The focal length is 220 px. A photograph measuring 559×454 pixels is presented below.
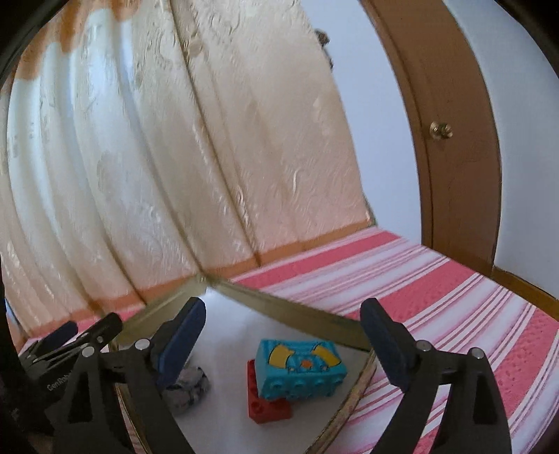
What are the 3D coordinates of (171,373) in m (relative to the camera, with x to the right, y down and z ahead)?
(-0.043, 0.052, 0.064)

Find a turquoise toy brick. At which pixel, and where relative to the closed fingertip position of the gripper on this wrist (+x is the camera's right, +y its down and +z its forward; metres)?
[300,370], offset (0.012, 0.056, 0.003)

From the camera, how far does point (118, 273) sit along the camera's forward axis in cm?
33.6

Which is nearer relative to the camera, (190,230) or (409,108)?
(190,230)

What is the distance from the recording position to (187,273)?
377 mm

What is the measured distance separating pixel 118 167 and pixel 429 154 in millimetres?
782

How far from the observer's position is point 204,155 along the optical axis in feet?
1.013

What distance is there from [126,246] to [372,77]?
694 millimetres

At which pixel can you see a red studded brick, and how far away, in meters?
(266, 404), 0.131 meters

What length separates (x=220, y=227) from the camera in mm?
371

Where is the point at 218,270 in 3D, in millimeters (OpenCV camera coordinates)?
(-122, 58, 401)

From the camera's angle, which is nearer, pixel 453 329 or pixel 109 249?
pixel 453 329

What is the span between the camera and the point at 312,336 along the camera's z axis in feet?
0.717

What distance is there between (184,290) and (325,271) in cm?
23.3

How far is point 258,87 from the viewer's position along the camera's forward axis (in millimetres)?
285

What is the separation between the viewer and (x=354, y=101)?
16.61 inches

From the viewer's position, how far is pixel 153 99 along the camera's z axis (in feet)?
0.886

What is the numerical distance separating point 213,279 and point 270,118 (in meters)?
0.278

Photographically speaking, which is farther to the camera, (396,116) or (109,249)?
(396,116)
